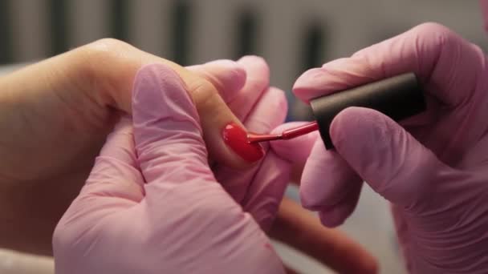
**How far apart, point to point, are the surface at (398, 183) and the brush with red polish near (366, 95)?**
3.3 cm

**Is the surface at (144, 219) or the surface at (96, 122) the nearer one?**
The surface at (144, 219)

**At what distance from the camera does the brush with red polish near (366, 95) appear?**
27.8 cm

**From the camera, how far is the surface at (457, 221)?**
27.6 cm

